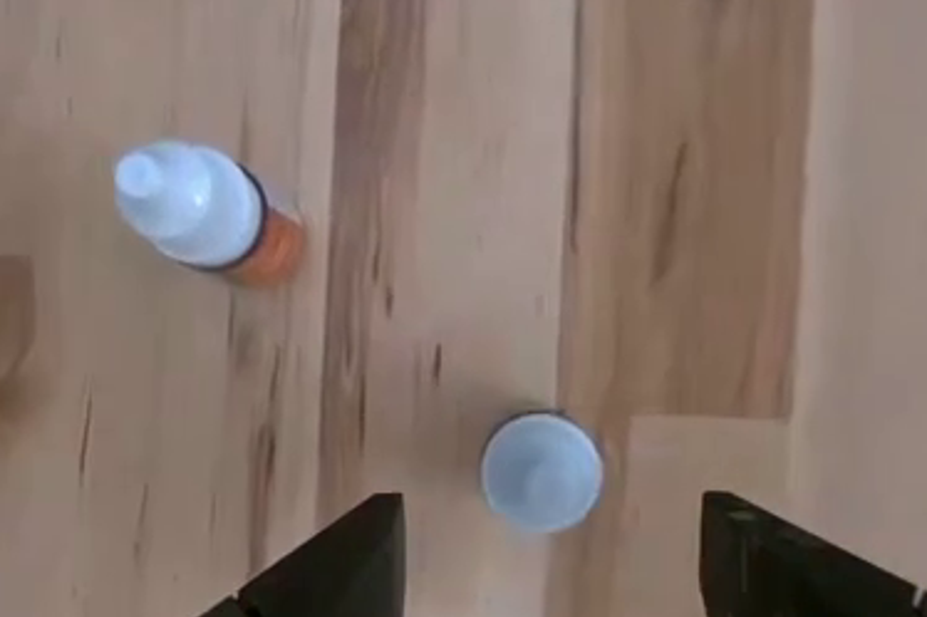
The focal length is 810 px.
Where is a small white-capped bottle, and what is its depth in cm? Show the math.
Location: (541, 474)
Opposite edges: (482, 472), (603, 472)
Apparent size = 603 - 482 = 121 px
Physical size ≈ 1.7 cm
Distance = focal length * physical size / apparent size = 810 * 1.7 / 121 = 11.4 cm
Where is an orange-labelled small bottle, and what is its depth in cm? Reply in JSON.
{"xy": [209, 211], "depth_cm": 11.4}
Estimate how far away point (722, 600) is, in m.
0.096
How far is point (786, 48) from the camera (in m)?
0.149
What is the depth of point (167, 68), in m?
0.154
